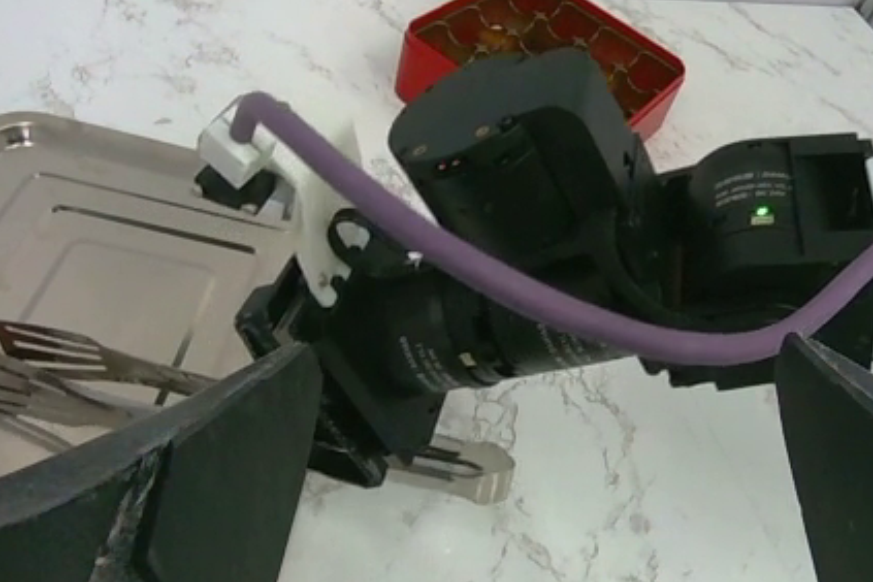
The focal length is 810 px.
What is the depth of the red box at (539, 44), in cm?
69.3
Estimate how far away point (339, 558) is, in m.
0.411
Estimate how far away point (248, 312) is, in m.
0.301
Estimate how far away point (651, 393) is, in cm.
53.6
